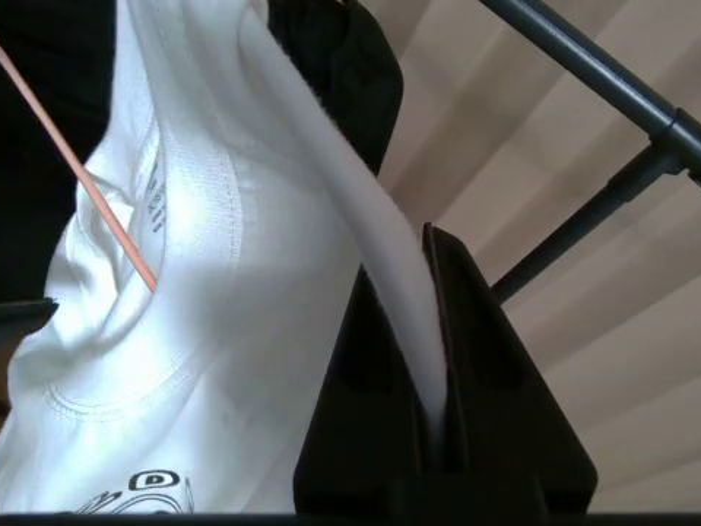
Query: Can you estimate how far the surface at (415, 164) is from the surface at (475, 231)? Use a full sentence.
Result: The straight-line distance between the surface at (475, 231) and the surface at (415, 164) is 6.3in.
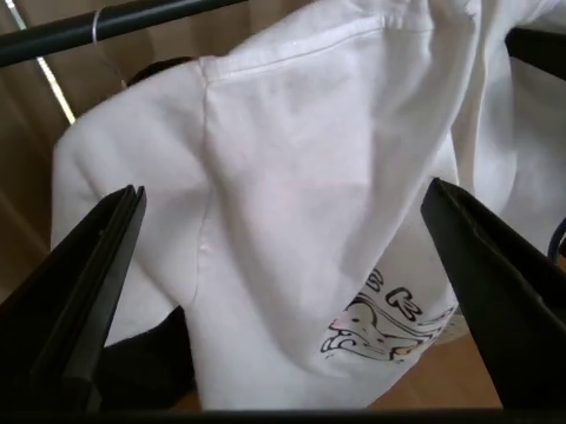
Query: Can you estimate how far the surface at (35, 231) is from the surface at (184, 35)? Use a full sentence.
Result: The straight-line distance between the surface at (184, 35) and the surface at (35, 231) is 21.9in.
